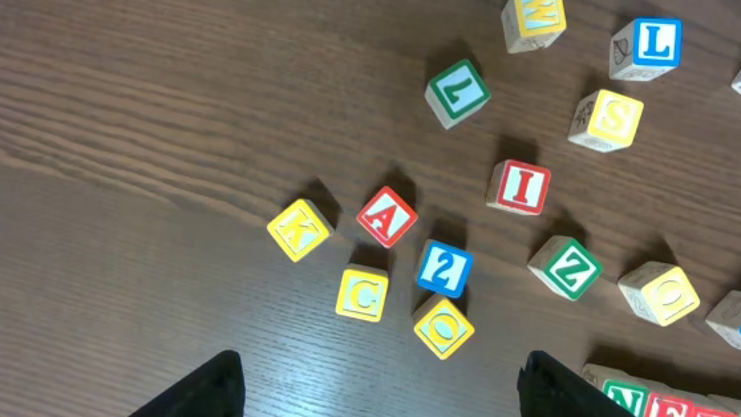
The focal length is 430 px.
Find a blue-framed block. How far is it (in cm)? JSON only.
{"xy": [655, 63], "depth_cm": 27.2}
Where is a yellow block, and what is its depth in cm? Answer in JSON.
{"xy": [300, 229], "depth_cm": 27.6}
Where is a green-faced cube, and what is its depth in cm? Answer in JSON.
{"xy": [457, 90], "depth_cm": 27.4}
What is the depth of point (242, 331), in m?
0.309
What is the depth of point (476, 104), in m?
0.274
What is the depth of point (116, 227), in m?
0.308
